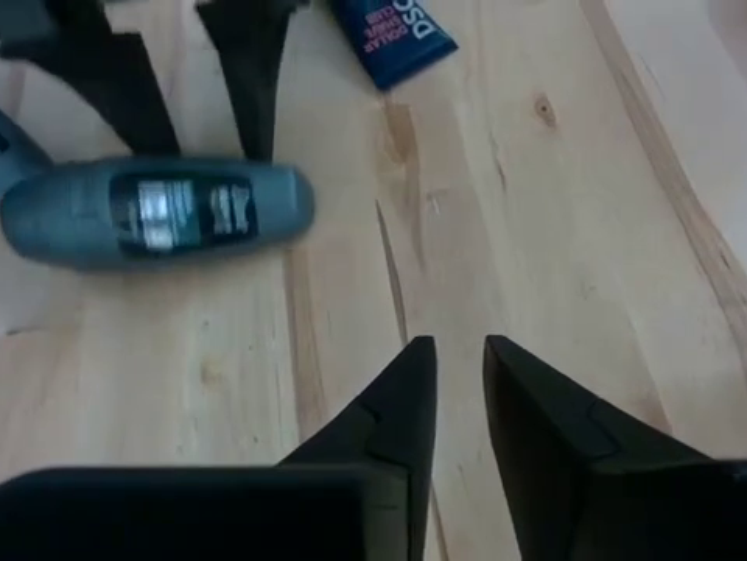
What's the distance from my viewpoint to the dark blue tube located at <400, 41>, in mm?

Depth: 245 mm.

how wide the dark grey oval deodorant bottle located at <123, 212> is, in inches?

Around 1.5 in across.

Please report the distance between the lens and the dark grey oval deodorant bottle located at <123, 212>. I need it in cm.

I'd say 18.2 cm.

